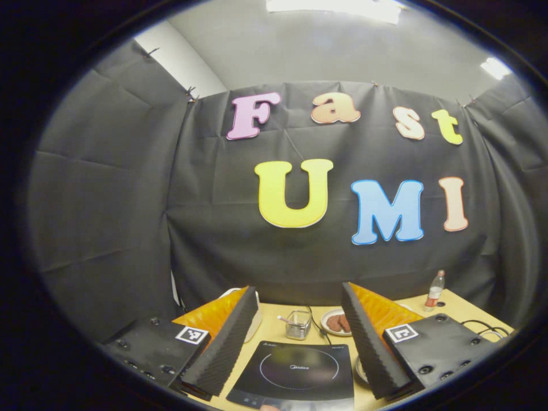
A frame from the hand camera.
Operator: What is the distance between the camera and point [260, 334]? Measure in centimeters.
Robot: 53.7 cm.
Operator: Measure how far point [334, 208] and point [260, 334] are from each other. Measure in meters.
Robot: 0.699 m.
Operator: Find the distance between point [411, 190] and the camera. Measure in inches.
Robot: 28.1 in.
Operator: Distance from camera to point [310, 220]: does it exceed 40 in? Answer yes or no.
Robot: No.
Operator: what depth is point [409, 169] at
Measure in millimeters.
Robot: 737 mm.
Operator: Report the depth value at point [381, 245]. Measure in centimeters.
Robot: 71.6 cm.
